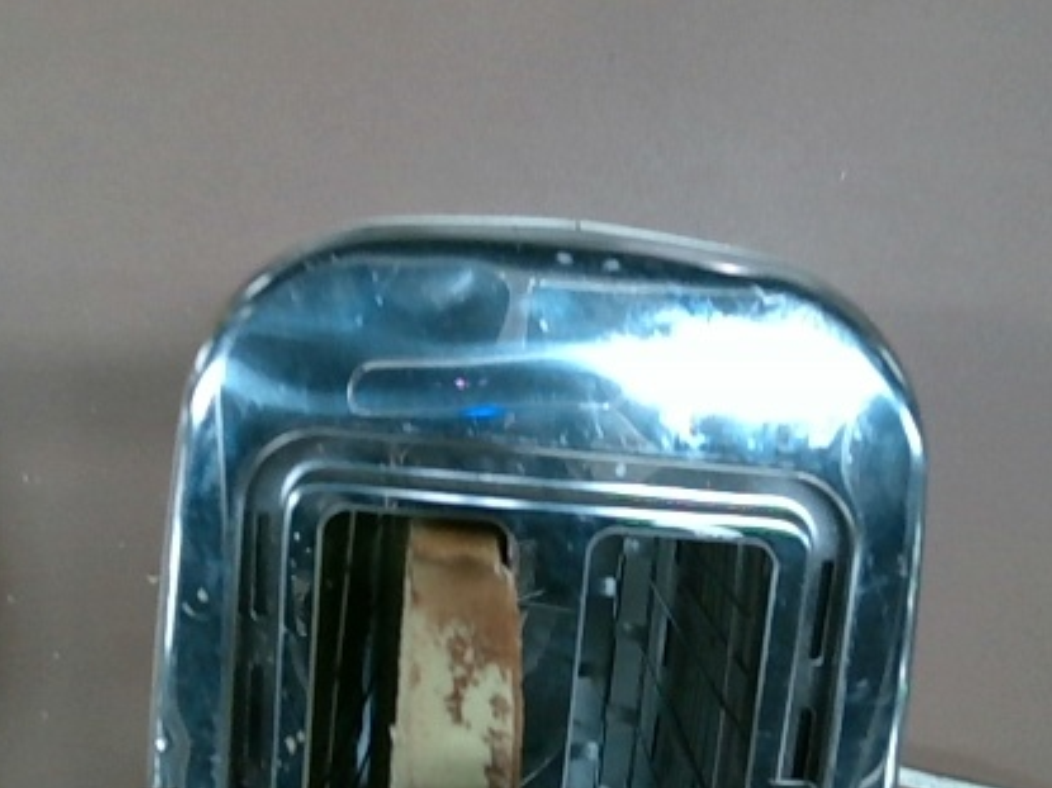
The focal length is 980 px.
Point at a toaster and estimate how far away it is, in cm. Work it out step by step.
Location: (683, 437)
Edges: (159, 633), (909, 639)
Span in the image = sqrt((909 - 159)**2 + (639 - 633)**2) = 750 px
Physical span ~ 14.8 cm
Distance from the camera = focal length * physical span / span in the image = 980 * 14.8 / 750 = 19.3 cm
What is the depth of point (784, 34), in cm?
35.0
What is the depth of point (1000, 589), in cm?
37.8
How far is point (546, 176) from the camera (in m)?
0.35
